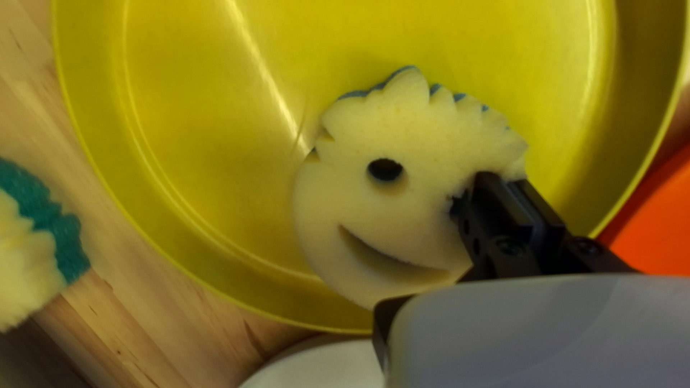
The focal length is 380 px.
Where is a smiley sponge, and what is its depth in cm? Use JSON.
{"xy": [408, 140], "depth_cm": 15.0}
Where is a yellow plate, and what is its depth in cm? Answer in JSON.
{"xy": [202, 78], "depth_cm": 18.1}
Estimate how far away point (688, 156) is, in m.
0.17
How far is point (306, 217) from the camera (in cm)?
17.3
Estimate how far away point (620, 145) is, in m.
0.17
